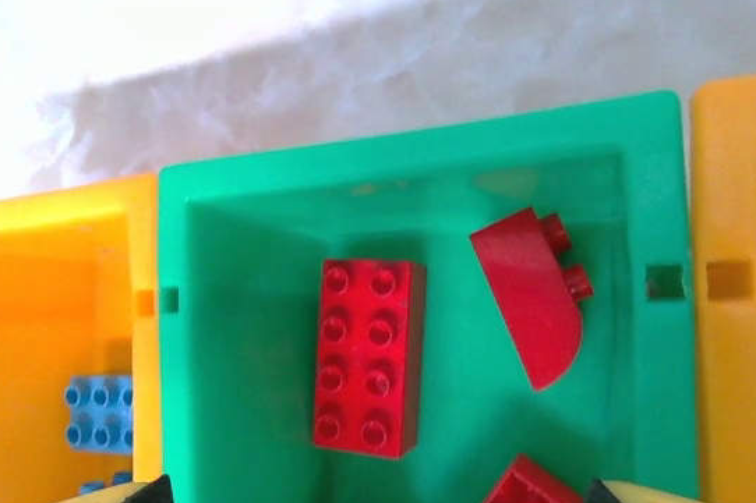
deeper of the blue brick located at x=99, y=411 and the long brick located at x=371, y=356: the blue brick
object width the long brick located at x=371, y=356: 0.034 m
the green bin located at x=204, y=381 distance from lens: 0.141 m
the long brick located at x=371, y=356 overall length: 0.064 m
